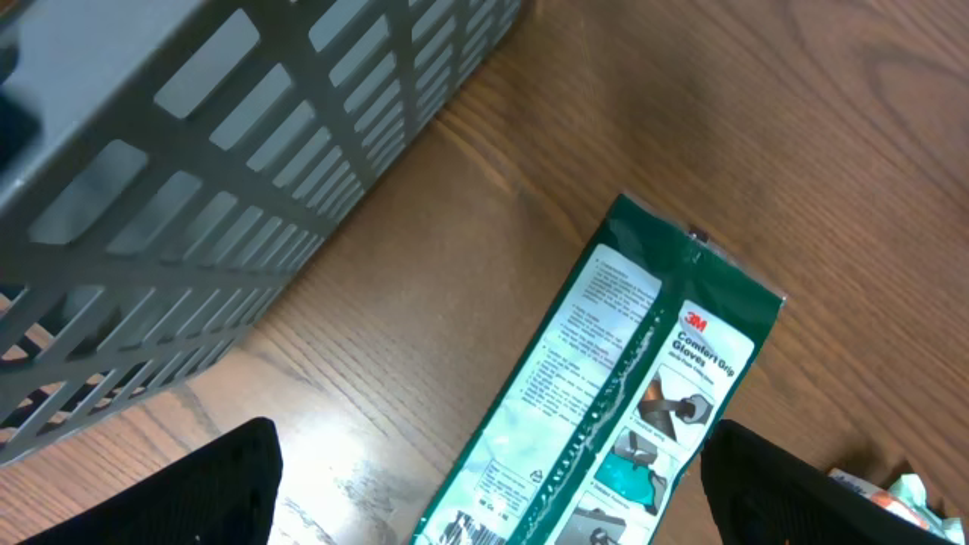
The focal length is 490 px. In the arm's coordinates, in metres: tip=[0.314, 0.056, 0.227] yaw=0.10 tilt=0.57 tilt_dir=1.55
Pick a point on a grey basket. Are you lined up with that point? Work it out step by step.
Grey basket: at (179, 191)
Spot straight below the gripper: (458, 363)
Gap right in the picture ≈ -0.077 m
Gap up in the picture ≈ 0.057 m
Picture right, in the arm's axes = (cos(yaw), sin(yaw)) = (cos(0.10), sin(0.10)) = (0.995, 0.100)
Picture up, in the arm's axes = (-sin(yaw), cos(yaw)) = (-0.100, 0.995)
Move = gap right × picture right + gap up × picture up = -0.077 × (0.995, 0.100) + 0.057 × (-0.100, 0.995) = (-0.082, 0.049) m
New position = tip + move = (0.314, 0.056) + (-0.082, 0.049) = (0.232, 0.105) m
Distance to move = √((-0.082)² + 0.049²) = 0.096 m
Lined up (within 0.02 m)? 0.096 ≥ 0.02, so no
